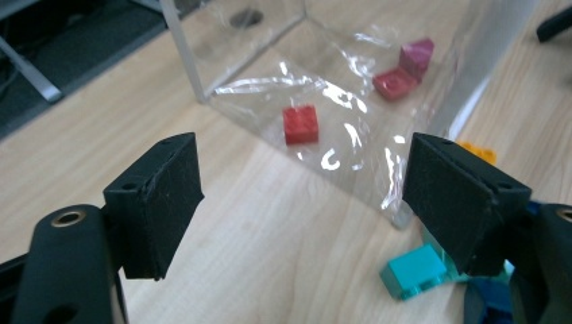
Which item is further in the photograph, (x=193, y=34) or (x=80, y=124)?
(x=80, y=124)

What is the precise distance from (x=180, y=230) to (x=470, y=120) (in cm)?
29.3

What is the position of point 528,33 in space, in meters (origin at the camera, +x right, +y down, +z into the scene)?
(0.290, -0.155, 0.348)

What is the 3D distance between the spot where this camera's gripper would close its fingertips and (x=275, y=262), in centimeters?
14.5

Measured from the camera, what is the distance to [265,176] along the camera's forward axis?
0.27 m

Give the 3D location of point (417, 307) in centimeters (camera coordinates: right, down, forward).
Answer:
(9.0, 9.9, 20.0)

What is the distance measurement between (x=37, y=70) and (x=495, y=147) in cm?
195.8

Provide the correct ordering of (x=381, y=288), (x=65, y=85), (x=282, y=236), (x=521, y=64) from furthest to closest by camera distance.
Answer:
(x=65, y=85) → (x=521, y=64) → (x=282, y=236) → (x=381, y=288)

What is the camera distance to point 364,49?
360 mm

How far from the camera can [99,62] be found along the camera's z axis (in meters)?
1.55

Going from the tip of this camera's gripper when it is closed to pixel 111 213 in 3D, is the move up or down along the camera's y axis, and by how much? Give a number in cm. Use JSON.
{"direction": "down", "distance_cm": 1.7}

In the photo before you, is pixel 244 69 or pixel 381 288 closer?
pixel 381 288

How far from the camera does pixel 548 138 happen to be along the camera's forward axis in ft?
0.86

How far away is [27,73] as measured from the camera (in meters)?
1.47

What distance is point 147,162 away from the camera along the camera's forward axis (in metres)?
0.08

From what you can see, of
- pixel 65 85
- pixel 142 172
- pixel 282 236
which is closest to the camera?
pixel 142 172

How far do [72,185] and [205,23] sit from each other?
206mm

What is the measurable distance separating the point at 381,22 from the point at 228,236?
1.106 feet

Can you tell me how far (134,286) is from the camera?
22.6 cm

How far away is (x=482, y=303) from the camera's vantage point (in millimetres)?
175

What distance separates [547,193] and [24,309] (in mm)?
314

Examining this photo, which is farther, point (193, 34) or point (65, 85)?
point (65, 85)

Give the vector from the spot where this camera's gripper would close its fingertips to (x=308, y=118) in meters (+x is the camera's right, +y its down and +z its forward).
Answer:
(0.016, -0.037, 0.170)

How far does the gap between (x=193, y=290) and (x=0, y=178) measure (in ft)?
0.82

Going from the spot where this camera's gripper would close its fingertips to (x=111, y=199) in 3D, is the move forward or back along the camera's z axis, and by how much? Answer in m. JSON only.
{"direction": "back", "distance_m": 0.039}

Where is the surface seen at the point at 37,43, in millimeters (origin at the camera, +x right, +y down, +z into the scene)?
(-1470, -700, 1717)

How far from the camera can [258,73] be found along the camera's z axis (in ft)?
1.15
